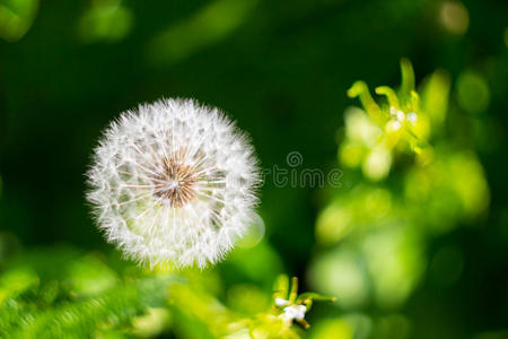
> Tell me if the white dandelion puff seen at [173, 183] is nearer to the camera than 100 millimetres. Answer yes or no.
No
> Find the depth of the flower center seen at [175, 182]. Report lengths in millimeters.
201 millimetres or so.
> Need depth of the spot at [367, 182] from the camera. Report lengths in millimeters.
245 millimetres, roughly.
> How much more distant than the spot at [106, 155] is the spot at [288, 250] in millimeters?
The spot at [288, 250] is farther by 68 millimetres.
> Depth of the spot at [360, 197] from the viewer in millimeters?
Around 246 millimetres.
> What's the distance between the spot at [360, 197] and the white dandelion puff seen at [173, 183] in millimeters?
My estimate is 70 millimetres.
